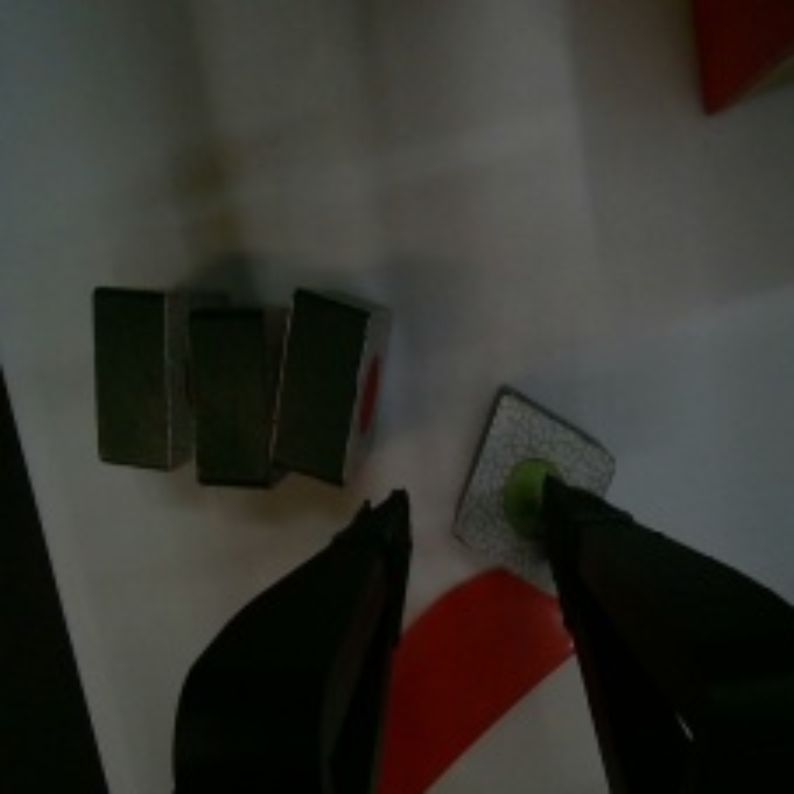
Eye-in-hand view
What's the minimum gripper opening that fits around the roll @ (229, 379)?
24 mm

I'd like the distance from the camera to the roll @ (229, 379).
152 mm

